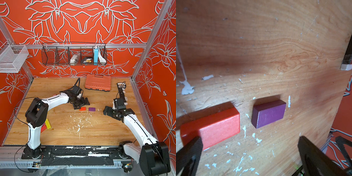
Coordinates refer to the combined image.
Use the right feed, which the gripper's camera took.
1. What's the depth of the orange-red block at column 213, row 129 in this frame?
approx. 10.1 cm
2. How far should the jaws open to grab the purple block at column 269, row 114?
approx. 3.2 cm
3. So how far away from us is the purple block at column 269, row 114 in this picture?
approx. 14.8 cm
